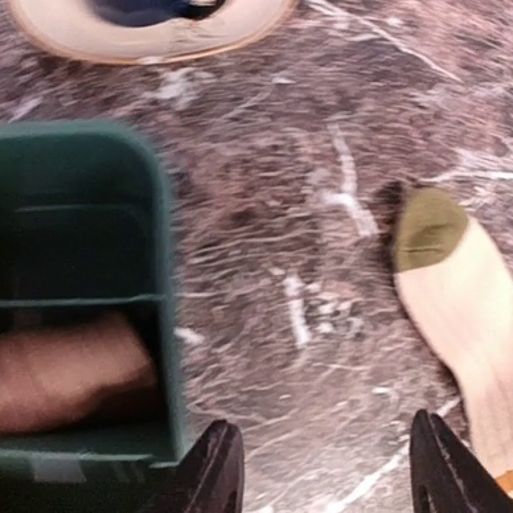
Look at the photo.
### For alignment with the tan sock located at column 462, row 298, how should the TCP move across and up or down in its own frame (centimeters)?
right by 8.6 centimeters, down by 7.7 centimeters

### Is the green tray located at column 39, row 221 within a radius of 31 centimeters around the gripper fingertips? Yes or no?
yes

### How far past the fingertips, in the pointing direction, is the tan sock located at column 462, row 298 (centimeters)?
15.2 centimeters

